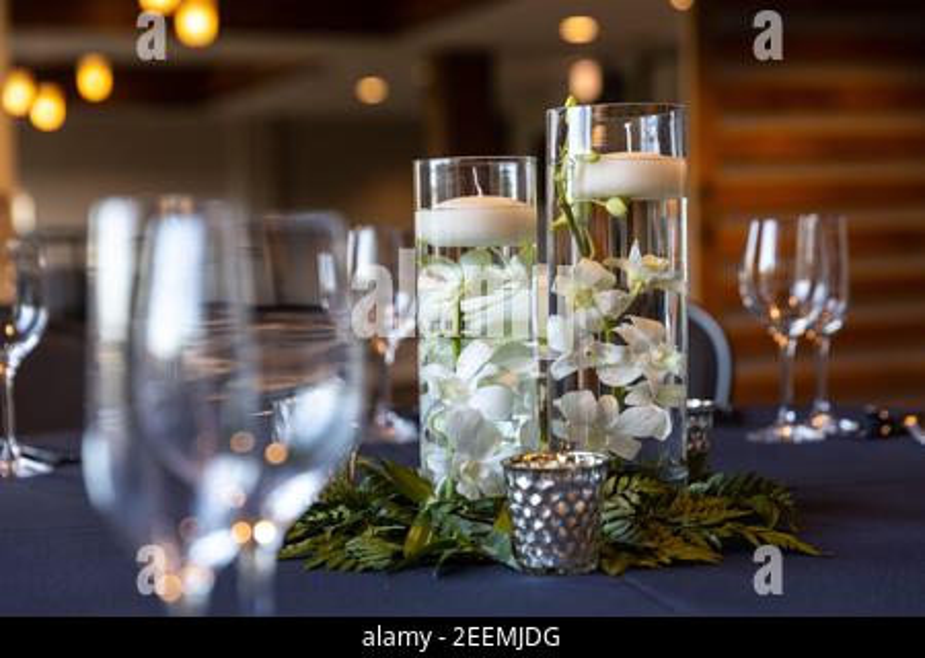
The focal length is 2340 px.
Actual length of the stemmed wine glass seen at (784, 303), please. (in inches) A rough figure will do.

Probably 8 inches.

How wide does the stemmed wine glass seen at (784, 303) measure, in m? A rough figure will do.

Looks like 0.07 metres.

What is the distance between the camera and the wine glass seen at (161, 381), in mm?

Its depth is about 1049 millimetres.

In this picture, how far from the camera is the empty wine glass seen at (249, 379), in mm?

The camera is 1055 millimetres from the empty wine glass seen at (249, 379).

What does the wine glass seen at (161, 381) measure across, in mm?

Approximately 71 millimetres.

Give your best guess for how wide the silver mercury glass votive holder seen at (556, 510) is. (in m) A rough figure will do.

It measures about 0.07 metres.

